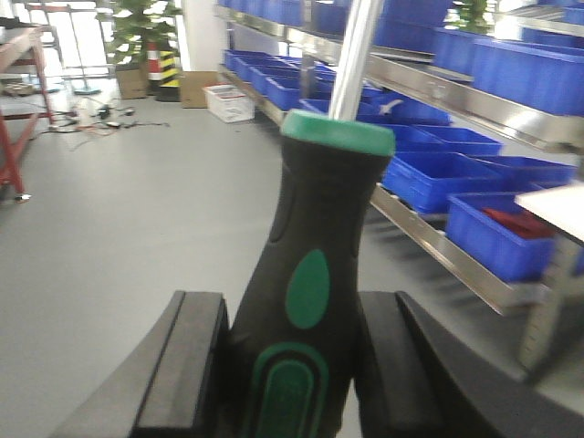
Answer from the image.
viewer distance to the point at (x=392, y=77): 5.7 ft
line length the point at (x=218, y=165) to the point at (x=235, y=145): 1.4 ft
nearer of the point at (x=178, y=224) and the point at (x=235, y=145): the point at (x=178, y=224)
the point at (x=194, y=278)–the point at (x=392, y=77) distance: 3.9 ft
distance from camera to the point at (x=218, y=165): 10.2 ft
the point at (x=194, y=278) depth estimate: 6.5 ft
